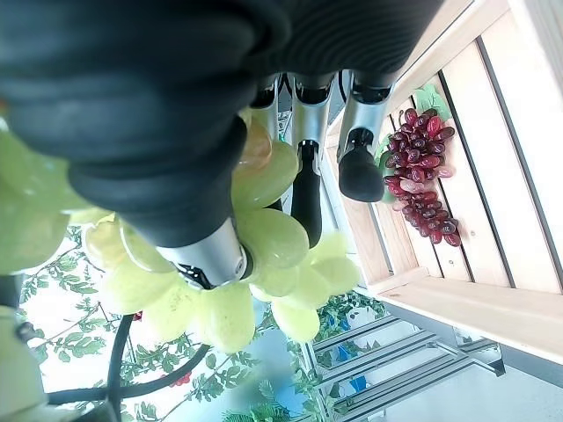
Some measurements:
**What is the range offset of point [260, 140] behind point [390, 19]?**
4.3 cm

**How far does point [398, 245] lie from the point of view of this shot?**
62.1 cm

**Find which of point [383, 225] and point [19, 236] lies farther from the camera.**
Point [383, 225]

**How far off is point [27, 378] from whoever took this picture?**
13.1 cm

**More than 23 cm between the camera and point [256, 154]? Yes or no?**
No

**Determine the distance from point [27, 378] to point [390, 19].**
20.1 cm

**Distance of point [19, 236] relative to point [383, 225]?**
62.8 cm

